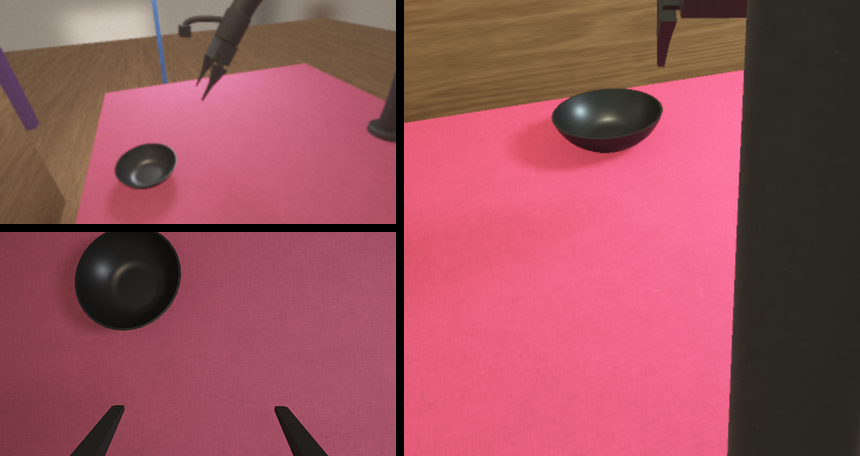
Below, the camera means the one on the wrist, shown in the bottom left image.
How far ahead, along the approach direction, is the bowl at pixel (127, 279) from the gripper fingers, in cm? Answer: 22 centimeters
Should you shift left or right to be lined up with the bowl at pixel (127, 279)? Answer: left
